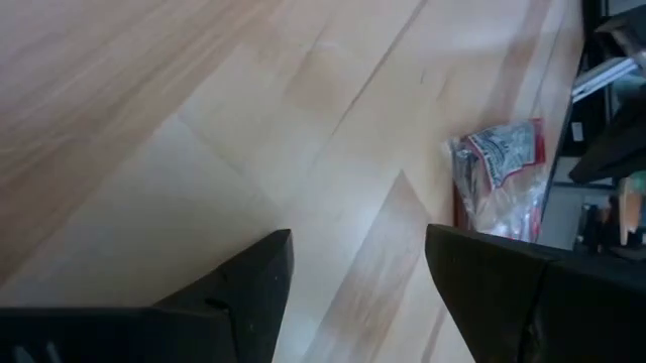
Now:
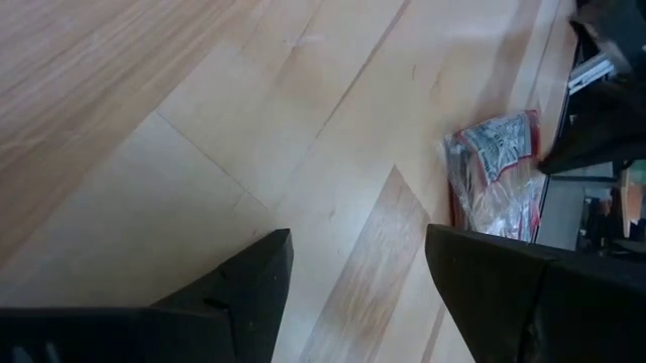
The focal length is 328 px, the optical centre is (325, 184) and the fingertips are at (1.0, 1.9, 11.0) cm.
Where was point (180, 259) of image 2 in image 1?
[188, 261]
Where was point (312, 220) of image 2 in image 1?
[320, 222]
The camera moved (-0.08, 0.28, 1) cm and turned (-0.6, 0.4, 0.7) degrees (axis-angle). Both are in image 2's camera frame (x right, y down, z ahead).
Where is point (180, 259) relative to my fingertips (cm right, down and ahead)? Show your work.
Match in image 1: (188, 261)
Lens distortion: small
Without the rotation = (188, 261) rotated by (0.6, -0.4, -0.7) degrees = (187, 259)
Disparity in x = 187 − 180 = 7 px, too small to triangulate
Depth by eye ≈ 9.1 cm
Right of the camera = (x − centre x) × depth / focal length = (180 − 325) × 9.1 / 328 = -4.0 cm
Down from the camera = (y − centre y) × depth / focal length = (259 − 184) × 9.1 / 328 = 2.1 cm
Offset = (right, down, depth) − fingertips = (-4.0, 2.1, 9.1) − (1.0, 1.9, 11.0) = (-5.0, 0.2, -1.9) cm
Between the fingers? no
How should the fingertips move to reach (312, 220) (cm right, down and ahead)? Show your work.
Match in image 1: (320, 222)
Lens distortion: small
Without the rotation = (320, 222) rotated by (0.6, -0.4, -0.7) degrees = (318, 219)
Disparity in x = 318 − 312 = 6 px, too small to triangulate
Depth by eye ≈ 12.0 cm
Right of the camera = (x − centre x) × depth / focal length = (312 − 325) × 12.0 / 328 = -0.5 cm
Down from the camera = (y − centre y) × depth / focal length = (220 − 184) × 12.0 / 328 = 1.3 cm
Offset = (right, down, depth) − fingertips = (-0.5, 1.3, 12.0) − (1.0, 1.9, 11.0) = (-1.5, -0.6, 1.0) cm
Between the fingers? maybe
